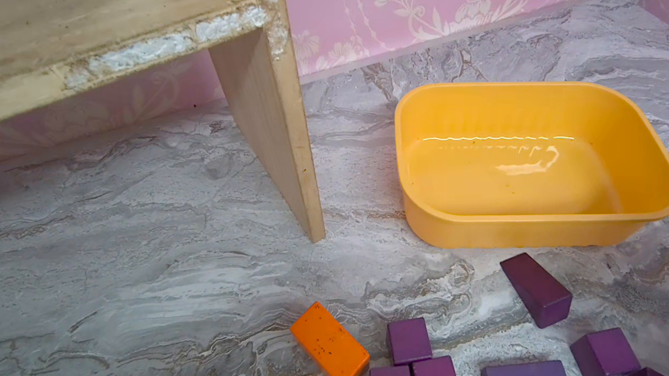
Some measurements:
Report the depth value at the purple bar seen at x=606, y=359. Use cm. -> 26.8 cm
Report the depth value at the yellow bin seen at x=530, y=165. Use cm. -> 40.4 cm
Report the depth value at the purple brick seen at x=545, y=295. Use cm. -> 30.3 cm
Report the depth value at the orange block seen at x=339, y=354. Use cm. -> 26.8 cm
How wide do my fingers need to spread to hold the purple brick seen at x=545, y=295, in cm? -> 3.3 cm
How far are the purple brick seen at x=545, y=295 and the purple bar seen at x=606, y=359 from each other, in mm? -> 58 mm
